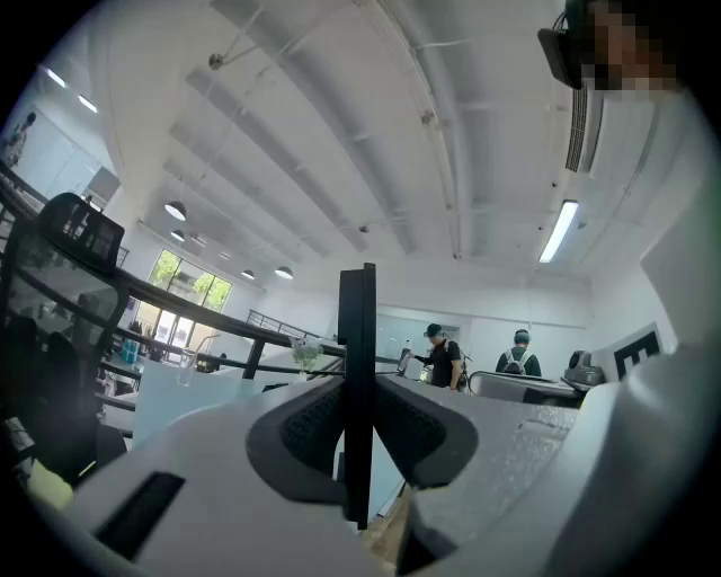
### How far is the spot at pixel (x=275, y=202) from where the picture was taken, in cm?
around 379.9 centimetres

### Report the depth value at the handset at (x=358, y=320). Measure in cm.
around 10.4 centimetres

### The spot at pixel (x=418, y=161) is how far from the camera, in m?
around 2.044 metres

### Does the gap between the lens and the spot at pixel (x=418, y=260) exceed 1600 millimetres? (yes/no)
yes

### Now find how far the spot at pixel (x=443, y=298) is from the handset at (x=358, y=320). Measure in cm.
around 375.5 centimetres

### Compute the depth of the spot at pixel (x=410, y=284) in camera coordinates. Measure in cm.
around 389.5 centimetres

